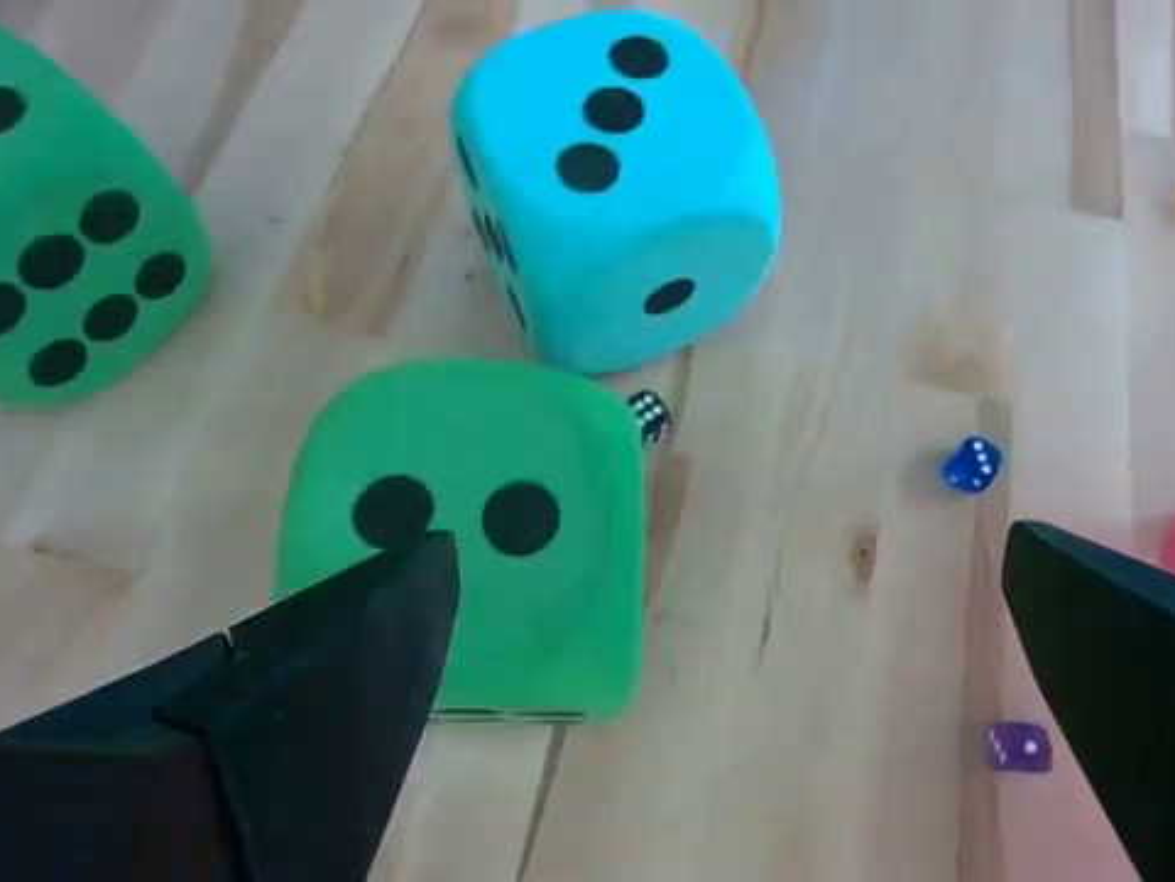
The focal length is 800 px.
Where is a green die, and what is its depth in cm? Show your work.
Pixel: (52, 241)
Edge pixels: (52, 62), (52, 403)
Apparent size = 403 - 62 = 341 px
True size: about 9.4 cm
Depth = focal length * true size / apparent size = 800 * 9.4 / 341 = 22.1 cm
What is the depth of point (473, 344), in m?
0.28
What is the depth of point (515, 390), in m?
0.18
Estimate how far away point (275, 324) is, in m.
0.27
